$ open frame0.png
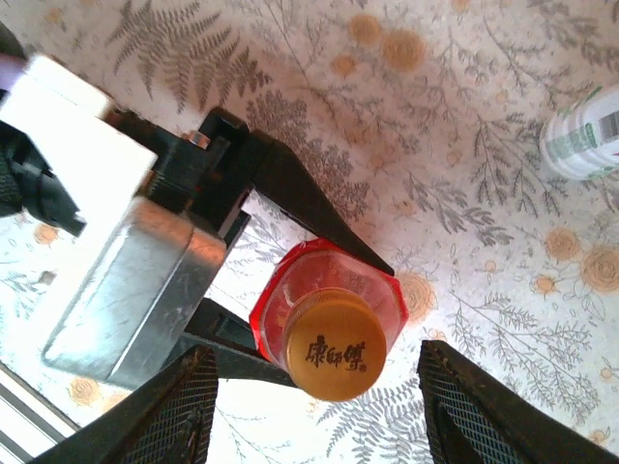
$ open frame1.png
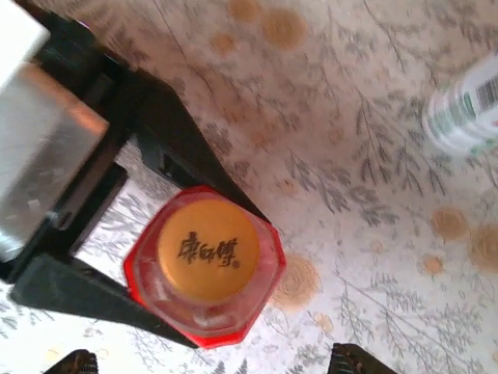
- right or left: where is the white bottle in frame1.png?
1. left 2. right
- 2. right
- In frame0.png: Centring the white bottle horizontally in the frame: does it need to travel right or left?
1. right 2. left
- 2. left
